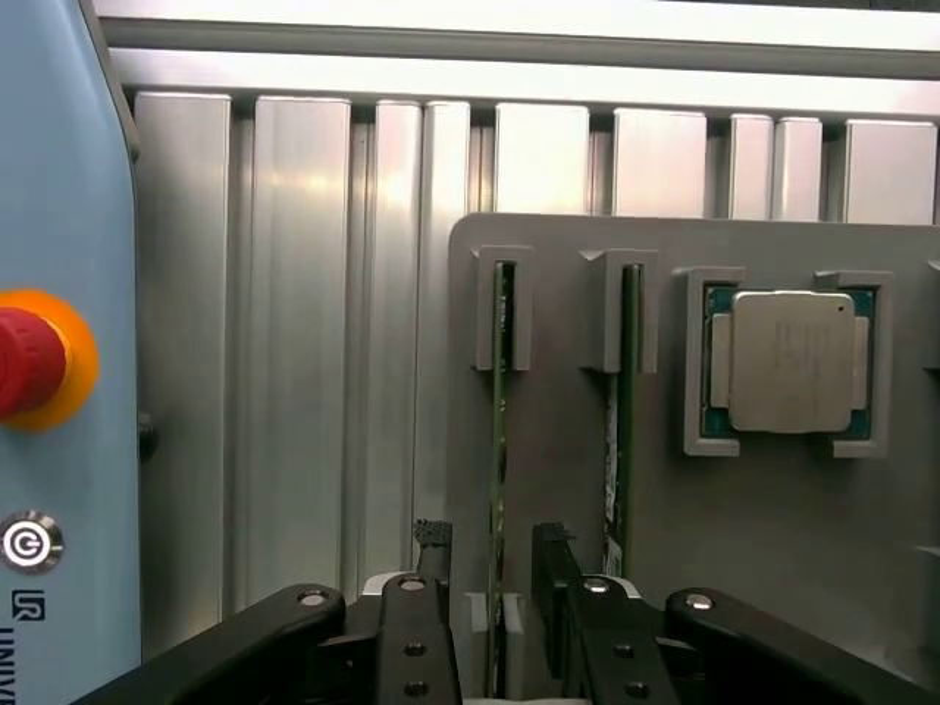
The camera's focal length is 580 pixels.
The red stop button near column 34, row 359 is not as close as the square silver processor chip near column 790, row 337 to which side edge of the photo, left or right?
right

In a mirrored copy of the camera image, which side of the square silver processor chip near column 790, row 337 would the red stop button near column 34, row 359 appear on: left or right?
right

